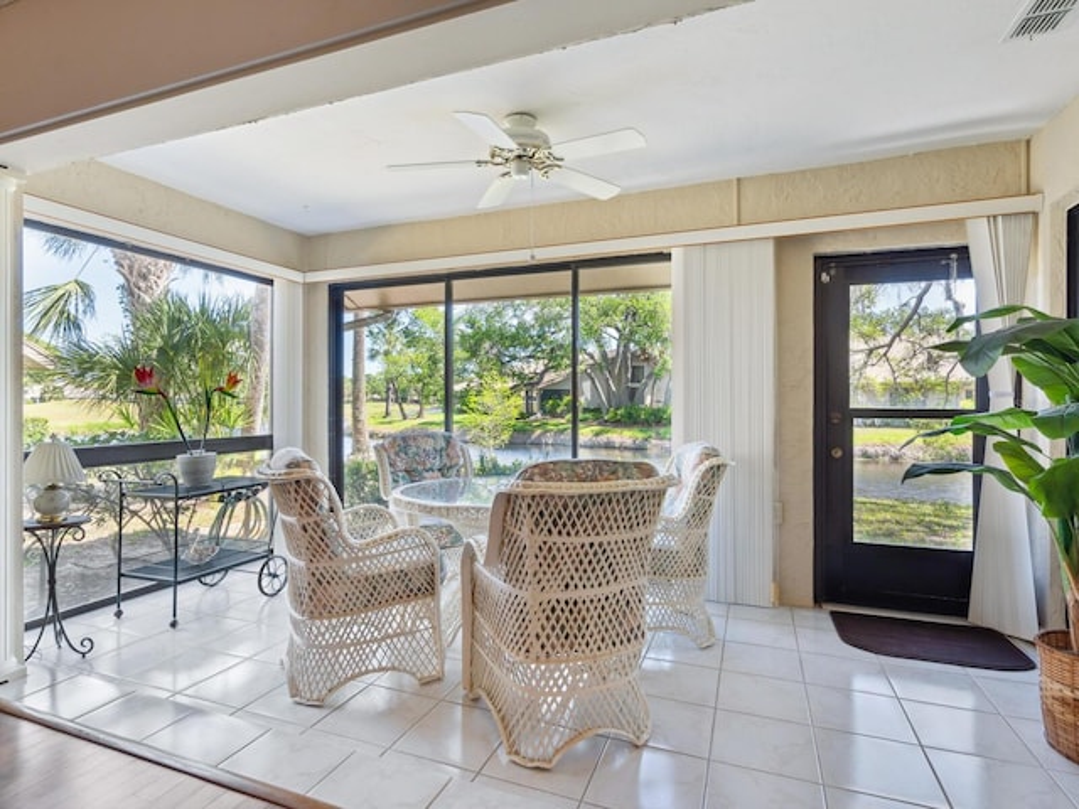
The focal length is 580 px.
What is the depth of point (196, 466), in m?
3.302
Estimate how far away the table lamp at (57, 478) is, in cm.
261.5
